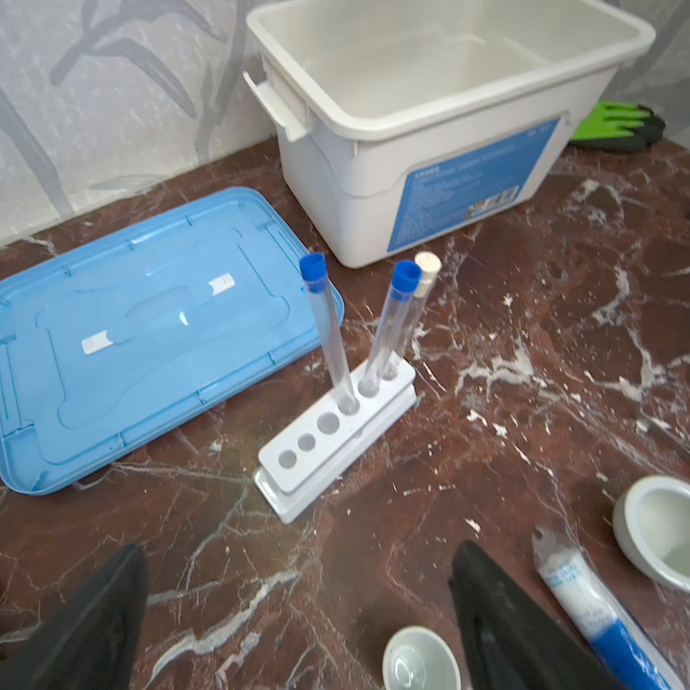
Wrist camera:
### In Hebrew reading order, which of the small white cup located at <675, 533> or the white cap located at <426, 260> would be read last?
The white cap

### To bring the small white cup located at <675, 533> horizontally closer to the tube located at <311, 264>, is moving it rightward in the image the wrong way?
Yes

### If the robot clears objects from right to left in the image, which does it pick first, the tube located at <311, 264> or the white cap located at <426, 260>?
The white cap

